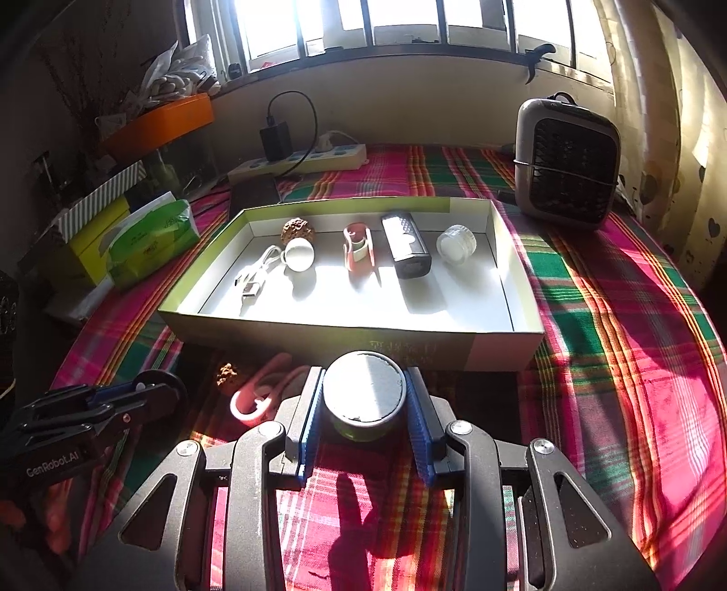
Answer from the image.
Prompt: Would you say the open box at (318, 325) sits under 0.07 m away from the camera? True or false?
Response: False.

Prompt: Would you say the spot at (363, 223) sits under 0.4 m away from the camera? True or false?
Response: True.

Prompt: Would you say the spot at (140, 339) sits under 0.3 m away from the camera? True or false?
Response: True.

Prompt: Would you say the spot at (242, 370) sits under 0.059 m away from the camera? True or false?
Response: False.

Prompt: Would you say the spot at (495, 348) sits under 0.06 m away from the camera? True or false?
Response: False.

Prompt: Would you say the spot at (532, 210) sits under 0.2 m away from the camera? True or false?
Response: False.

